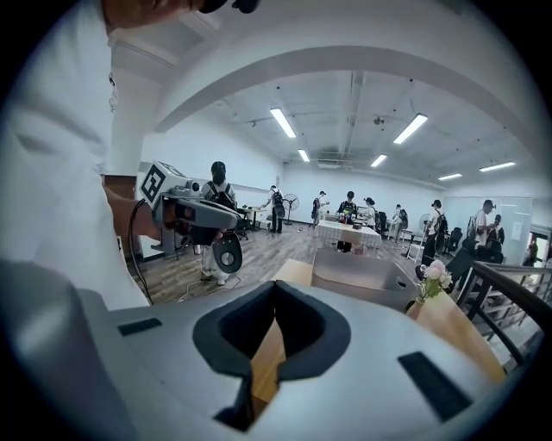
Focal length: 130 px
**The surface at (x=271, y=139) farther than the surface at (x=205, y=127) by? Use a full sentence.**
The camera's distance to the surface at (x=271, y=139) is greater than its distance to the surface at (x=205, y=127) by 1.85 metres.

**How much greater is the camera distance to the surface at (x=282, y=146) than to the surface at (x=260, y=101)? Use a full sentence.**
Along the viewing axis, the surface at (x=282, y=146) lies beyond the surface at (x=260, y=101) by 2.42 metres.

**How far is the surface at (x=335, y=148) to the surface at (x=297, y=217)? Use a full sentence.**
Between the surface at (x=335, y=148) and the surface at (x=297, y=217), the distance is 3.36 metres.

